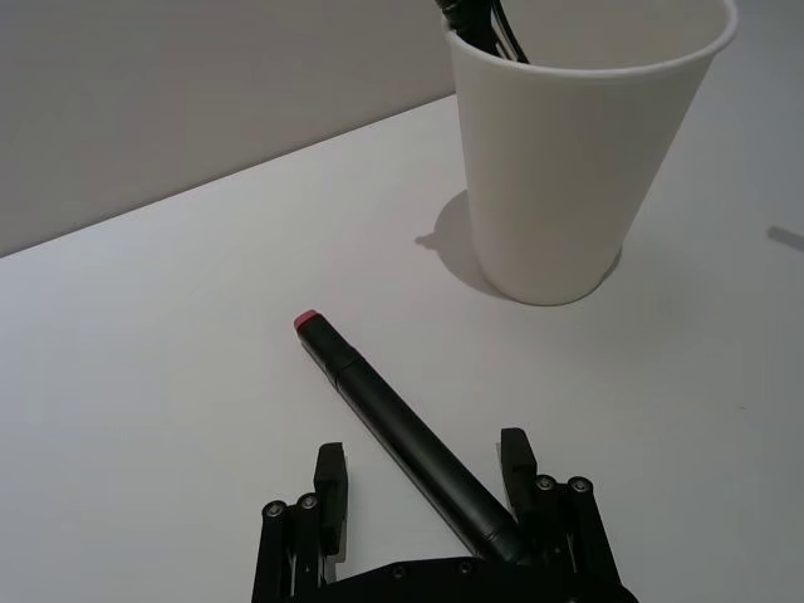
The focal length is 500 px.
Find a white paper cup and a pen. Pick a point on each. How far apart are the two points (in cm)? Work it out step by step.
White paper cup: pixel (568, 132), depth ≈ 15.2 cm
Pen: pixel (481, 521), depth ≈ 15.5 cm
Difference in the image plane ≈ 12.4 cm
Depth difference = 15.5 − 15.2 = 0.3 cm
Straight-line distance = √(difference in the image plane² + depth difference²) = √(12.4² + 0.3²) = 12.4 cm
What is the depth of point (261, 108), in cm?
29.9
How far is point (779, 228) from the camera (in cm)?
24.4
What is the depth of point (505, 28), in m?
0.159
